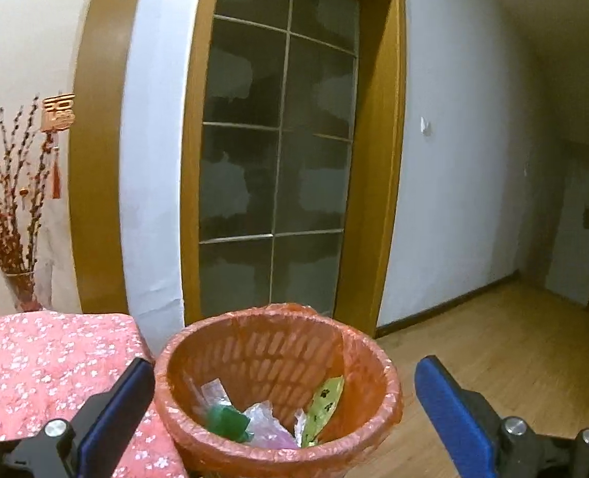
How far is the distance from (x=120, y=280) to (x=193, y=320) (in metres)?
0.305

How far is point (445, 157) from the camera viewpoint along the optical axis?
173.0 cm

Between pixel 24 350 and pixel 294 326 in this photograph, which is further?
pixel 294 326

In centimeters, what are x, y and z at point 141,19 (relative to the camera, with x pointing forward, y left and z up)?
(73.1, 46.3, 70.6)

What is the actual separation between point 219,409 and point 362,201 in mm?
1432

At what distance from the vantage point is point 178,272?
39.65 inches

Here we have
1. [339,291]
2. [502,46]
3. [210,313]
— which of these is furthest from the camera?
[502,46]

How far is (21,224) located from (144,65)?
0.591 m

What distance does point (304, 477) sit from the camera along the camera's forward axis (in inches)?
8.55

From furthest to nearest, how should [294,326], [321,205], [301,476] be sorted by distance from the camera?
[321,205] → [294,326] → [301,476]

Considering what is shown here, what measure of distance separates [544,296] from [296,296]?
116.99 inches

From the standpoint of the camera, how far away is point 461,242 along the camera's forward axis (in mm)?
2074

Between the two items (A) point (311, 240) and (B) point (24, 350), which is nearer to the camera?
(B) point (24, 350)

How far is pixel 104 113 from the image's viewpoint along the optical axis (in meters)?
0.751

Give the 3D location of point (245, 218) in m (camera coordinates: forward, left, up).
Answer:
(1.430, 0.220, 0.094)

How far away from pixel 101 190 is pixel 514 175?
3.192 metres

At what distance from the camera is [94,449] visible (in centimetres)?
5.5

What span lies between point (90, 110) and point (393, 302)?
1.717 metres

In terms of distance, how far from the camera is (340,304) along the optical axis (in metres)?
1.811

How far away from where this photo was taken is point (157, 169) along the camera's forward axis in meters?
0.895

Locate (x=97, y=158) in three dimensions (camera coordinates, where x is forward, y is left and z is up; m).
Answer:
(0.773, 0.564, 0.248)

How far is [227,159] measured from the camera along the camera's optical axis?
1311mm

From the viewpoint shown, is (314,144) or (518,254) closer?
(314,144)
